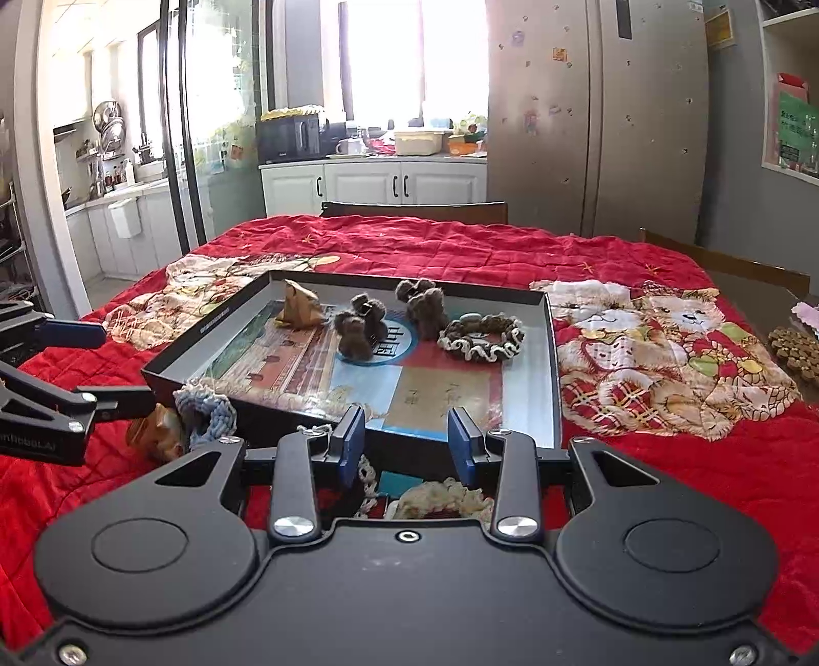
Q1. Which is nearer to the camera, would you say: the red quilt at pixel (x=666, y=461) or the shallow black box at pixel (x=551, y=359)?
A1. The red quilt is closest.

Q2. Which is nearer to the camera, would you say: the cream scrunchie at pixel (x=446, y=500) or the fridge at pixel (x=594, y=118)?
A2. The cream scrunchie is closest.

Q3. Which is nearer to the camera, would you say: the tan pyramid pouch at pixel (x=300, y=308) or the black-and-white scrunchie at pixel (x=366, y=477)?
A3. The black-and-white scrunchie is closest.

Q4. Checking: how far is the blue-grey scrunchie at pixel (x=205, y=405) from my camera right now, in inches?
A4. Around 8.9 in.

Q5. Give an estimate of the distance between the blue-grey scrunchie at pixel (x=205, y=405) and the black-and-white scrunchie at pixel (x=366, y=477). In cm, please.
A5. My estimate is 11.8 cm.

